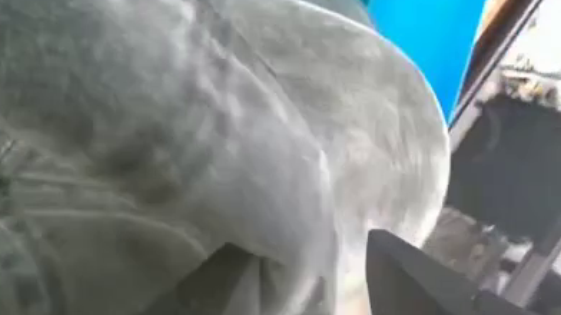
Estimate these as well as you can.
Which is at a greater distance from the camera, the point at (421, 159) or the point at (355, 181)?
the point at (421, 159)

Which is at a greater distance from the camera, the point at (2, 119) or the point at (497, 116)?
the point at (497, 116)

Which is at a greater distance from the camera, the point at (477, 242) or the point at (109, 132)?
the point at (477, 242)

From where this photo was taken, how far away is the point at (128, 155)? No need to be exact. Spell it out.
nine centimetres

